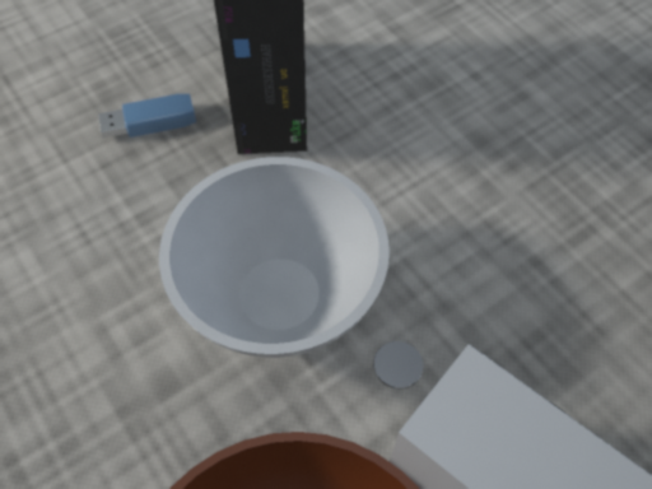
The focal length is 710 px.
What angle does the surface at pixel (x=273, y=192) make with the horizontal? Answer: 63 degrees
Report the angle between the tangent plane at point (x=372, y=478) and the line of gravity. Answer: 26 degrees
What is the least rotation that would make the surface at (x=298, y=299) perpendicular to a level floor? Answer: 90 degrees
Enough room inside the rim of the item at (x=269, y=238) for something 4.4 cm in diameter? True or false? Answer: true
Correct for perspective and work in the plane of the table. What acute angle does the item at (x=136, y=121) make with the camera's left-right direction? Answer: 15 degrees
